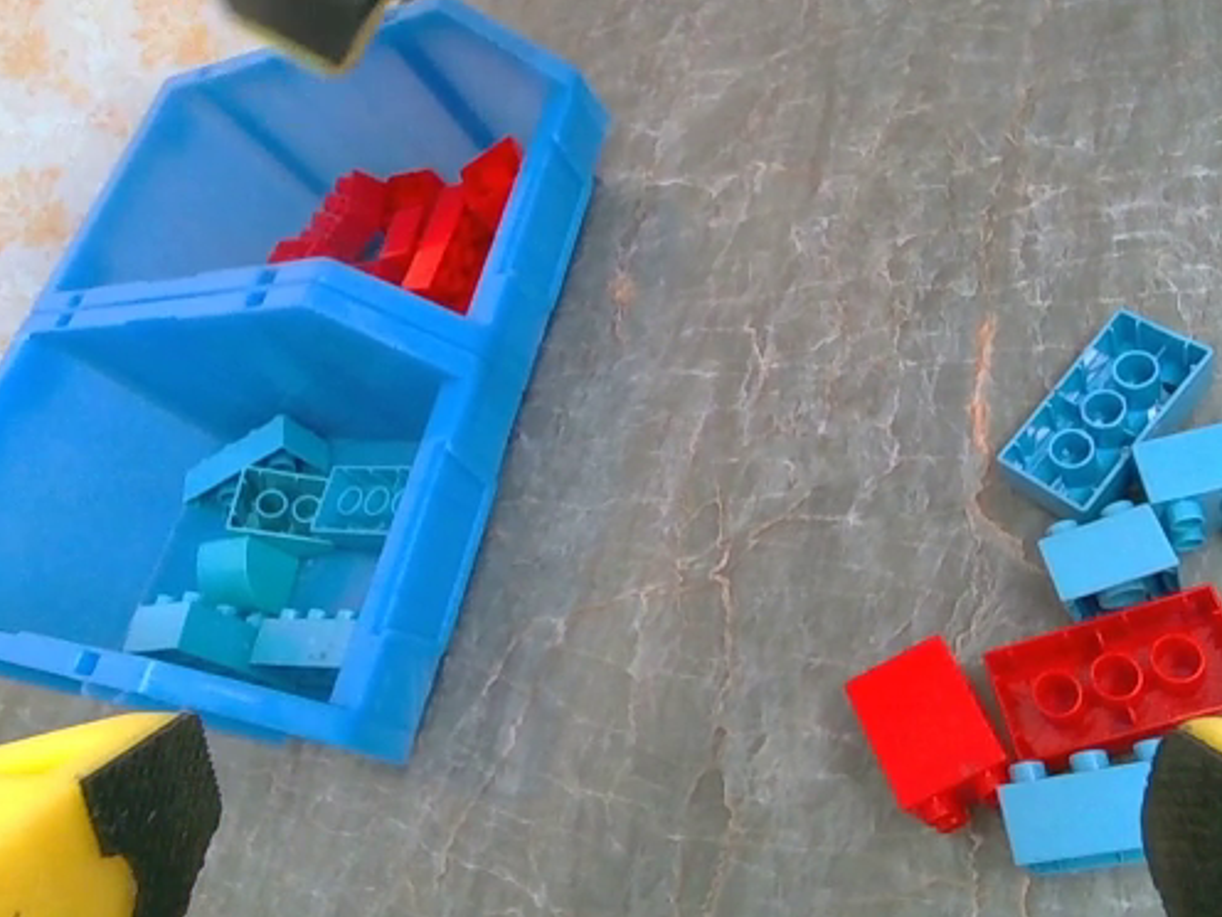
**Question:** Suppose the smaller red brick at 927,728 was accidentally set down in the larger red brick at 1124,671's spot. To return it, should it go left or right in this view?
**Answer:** left

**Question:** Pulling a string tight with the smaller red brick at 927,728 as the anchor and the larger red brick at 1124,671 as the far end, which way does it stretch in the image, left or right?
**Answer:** right

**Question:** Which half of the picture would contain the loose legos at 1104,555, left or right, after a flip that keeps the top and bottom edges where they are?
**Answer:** left

